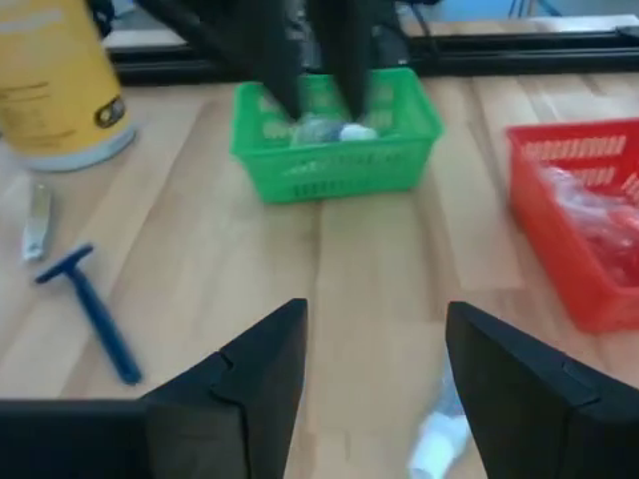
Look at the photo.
Q1. Is the green basket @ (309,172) to the gripper's left or to its right?
A1. left

Q2. In this picture, how far from the camera is the green basket?
A2. 0.319 metres

